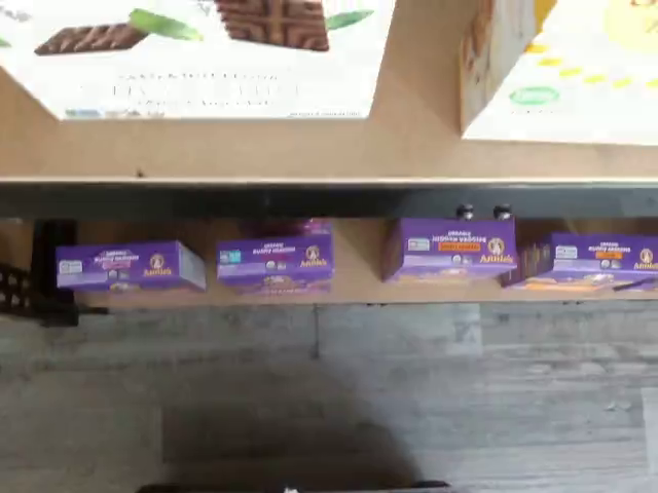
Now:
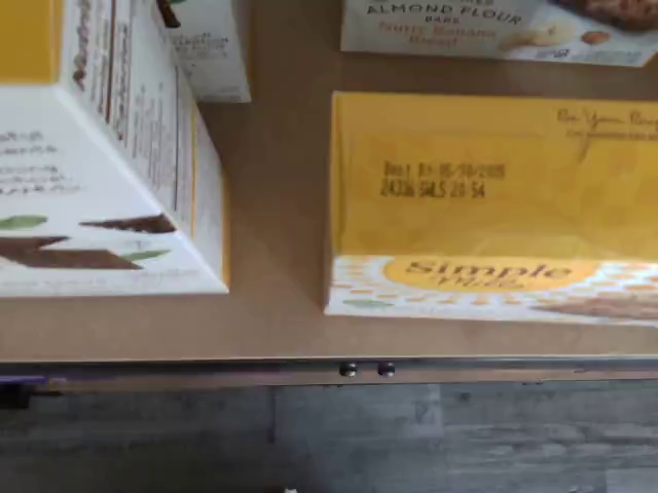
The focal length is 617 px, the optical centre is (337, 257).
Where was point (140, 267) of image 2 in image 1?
[326, 47]
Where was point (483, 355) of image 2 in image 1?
[616, 178]
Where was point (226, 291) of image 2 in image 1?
[366, 116]
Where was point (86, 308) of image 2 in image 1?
[233, 130]
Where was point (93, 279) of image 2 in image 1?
[268, 73]
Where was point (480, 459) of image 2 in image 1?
[518, 377]
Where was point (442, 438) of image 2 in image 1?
[481, 356]
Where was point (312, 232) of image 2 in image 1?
[446, 61]
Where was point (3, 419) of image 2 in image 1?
[53, 336]
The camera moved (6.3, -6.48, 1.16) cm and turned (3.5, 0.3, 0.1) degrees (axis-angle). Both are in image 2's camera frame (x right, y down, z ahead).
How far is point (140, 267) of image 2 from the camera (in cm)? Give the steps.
Match in image 1: (326, 47)
Lens distortion: small
Corrected for the turn = (326, 47) rotated by (-3.5, -0.3, -0.1) degrees = (323, 88)
Parallax in x = 323 − 140 = 183 px
Pixels from centre = 323 − 337 = -14 px
Depth = (focal length × move right − pixels from centre × move ahead) / parallax = (617 × 6.3 − (-14) × 1.16) / 183 = (3887.1 − (-16.24)) / 183 = 3903.34 / 183 = 21.3 cm
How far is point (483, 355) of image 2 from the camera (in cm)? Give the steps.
Match in image 1: (616, 178)
Lens distortion: small
Corrected for the turn = (616, 178) rotated by (-3.5, -0.3, -0.1) degrees = (610, 216)
Parallax in y = 216 − 355 = -139 px
Pixels from centre = 216 − 257 = -41 px
Depth = (focal length × move down − pixels from centre × move ahead) / parallax = (617 × (-6.48) − (-41) × 1.16) / (-139) = (-3998.16 − (-47.56)) / (-139) = -3950.6 / (-139) = 28.4 cm
